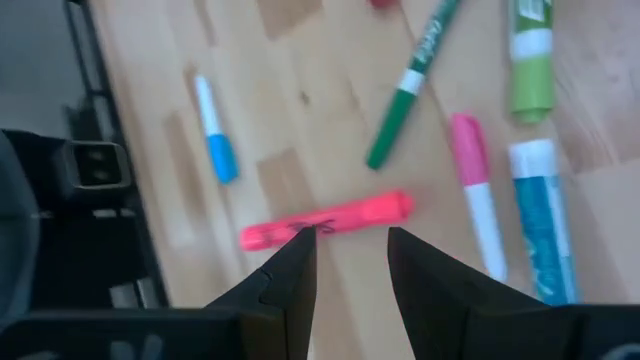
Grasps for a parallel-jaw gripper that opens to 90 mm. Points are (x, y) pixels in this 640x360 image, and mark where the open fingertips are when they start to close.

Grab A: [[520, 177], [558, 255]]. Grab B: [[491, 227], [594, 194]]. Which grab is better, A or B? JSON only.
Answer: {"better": "B", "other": "too_narrow"}

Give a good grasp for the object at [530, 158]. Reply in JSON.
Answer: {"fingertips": [[492, 219], [592, 211]]}

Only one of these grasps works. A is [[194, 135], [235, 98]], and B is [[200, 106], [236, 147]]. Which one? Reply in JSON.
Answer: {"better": "A", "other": "slips"}

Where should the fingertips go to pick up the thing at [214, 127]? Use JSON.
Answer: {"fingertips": [[203, 135], [232, 117]]}

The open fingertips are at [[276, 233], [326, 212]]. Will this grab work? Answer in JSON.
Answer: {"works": false, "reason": "too_narrow"}

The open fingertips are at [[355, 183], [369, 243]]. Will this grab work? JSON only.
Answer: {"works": true}

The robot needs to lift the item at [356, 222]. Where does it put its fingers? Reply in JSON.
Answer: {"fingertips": [[313, 194], [327, 250]]}

